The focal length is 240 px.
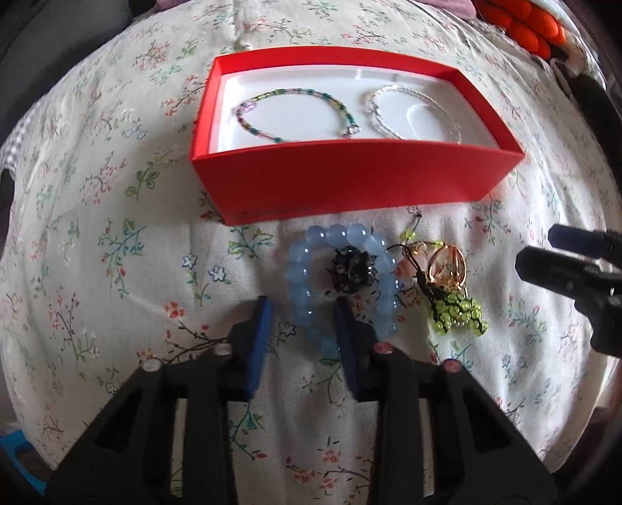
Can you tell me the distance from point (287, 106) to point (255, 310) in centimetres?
10.6

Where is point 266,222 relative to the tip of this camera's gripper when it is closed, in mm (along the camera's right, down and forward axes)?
(-19, -47, 0)

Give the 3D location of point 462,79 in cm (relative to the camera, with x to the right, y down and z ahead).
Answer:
(12.3, -12.5, 11.6)

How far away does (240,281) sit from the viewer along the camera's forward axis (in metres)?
0.118

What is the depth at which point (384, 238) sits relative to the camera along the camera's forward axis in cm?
12.6

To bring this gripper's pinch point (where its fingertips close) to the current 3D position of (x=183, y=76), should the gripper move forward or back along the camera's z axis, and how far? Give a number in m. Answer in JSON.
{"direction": "forward", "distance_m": 0.041}

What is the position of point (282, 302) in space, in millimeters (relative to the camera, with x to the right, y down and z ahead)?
(-9, 29, 117)

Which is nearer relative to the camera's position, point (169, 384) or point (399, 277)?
point (169, 384)

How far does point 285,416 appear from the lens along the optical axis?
0.096 metres

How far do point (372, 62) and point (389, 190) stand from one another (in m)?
0.096

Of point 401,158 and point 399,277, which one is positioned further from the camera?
point 399,277

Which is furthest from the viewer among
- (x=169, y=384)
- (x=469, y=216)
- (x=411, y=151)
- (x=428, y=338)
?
(x=469, y=216)

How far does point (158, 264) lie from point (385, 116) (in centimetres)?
15.4

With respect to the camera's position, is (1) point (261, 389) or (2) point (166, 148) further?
(2) point (166, 148)

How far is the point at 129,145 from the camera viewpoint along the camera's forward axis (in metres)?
0.147

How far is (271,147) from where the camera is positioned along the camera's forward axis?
8.0cm

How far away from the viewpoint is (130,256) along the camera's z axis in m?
0.118

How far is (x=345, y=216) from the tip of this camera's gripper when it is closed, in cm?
5.6

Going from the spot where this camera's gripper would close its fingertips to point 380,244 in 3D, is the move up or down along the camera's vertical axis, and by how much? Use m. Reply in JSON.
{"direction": "up", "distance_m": 0.035}

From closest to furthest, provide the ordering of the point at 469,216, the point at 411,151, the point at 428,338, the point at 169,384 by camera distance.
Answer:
the point at 169,384, the point at 411,151, the point at 428,338, the point at 469,216

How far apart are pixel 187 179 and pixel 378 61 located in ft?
0.493

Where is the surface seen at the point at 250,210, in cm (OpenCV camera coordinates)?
(-2.5, -1.7, 11.7)

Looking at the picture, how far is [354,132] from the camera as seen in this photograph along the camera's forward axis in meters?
0.110

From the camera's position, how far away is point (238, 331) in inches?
3.49

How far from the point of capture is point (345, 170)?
9.7 cm

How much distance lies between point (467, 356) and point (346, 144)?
136 mm

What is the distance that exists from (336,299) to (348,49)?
0.153 m
